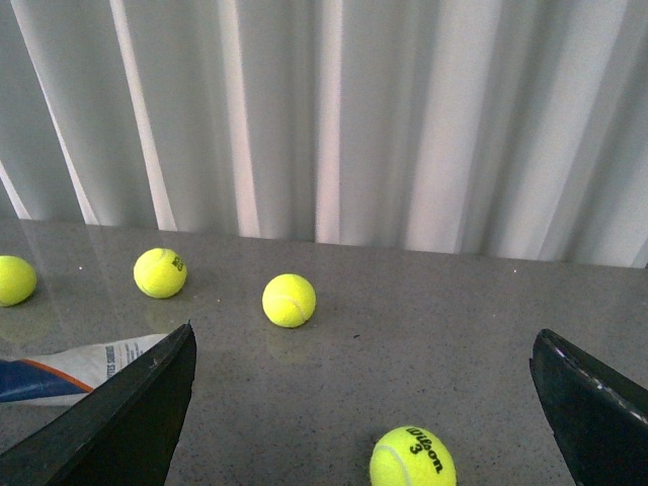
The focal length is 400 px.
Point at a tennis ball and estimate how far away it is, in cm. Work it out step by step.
Location: (410, 456)
Edges: (373, 456), (451, 456)
Size in pixels = 451 - 373 = 78 px
True size ≈ 6.1 cm
Distance from the camera = focal length · true size / size in pixels = 400 · 6.1 / 78 = 31.3 cm
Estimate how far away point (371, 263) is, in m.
0.668
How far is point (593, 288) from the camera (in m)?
0.625
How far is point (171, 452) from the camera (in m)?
0.088
